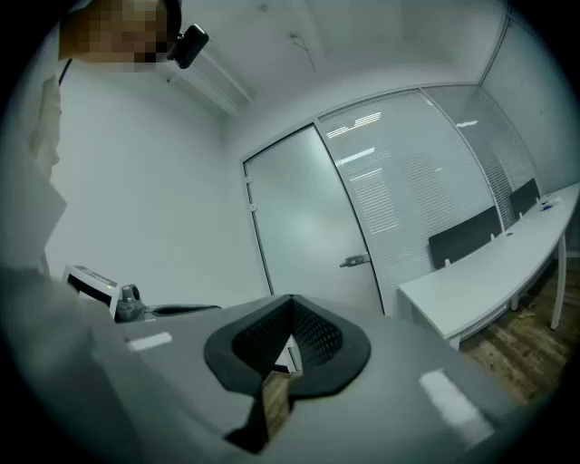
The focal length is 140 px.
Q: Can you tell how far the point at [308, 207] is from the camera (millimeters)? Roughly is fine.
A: 1055mm
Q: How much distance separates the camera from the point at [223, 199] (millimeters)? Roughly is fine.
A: 1277mm
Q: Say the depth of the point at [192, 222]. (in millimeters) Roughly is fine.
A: 921mm
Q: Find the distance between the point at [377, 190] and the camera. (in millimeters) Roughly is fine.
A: 863mm
